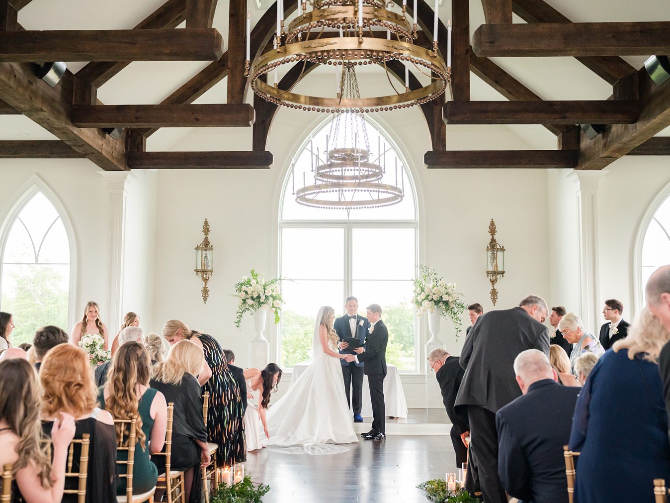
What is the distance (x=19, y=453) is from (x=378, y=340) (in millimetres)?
5997

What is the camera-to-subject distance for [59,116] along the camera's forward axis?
6.68m

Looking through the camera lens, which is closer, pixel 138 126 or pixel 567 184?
pixel 138 126

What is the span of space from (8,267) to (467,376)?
758 centimetres

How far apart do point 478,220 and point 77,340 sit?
20.4ft

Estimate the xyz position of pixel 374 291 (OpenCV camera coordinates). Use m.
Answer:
(0.63, 0.65, 10.96)

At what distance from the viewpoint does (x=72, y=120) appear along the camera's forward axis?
6.98 m

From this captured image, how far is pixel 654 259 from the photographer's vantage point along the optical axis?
370 inches

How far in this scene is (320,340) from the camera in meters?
8.00

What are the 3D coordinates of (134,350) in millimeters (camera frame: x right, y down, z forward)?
(-1089, 537, 3655)

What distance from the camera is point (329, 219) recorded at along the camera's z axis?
1105cm

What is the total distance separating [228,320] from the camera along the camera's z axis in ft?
35.0

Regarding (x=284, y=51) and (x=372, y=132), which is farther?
(x=372, y=132)

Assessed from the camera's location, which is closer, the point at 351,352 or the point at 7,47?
the point at 7,47

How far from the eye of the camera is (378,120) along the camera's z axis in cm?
1093

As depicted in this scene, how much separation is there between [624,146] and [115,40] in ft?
17.7

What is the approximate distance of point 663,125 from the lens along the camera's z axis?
6595 millimetres

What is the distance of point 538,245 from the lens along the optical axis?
10587mm

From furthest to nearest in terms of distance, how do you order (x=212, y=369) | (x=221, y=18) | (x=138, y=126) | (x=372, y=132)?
(x=372, y=132)
(x=221, y=18)
(x=138, y=126)
(x=212, y=369)

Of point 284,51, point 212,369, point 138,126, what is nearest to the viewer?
point 284,51

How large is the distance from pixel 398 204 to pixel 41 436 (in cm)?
878

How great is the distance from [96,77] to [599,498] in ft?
21.6

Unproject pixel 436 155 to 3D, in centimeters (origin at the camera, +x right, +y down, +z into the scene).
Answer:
(129, -122, 860)
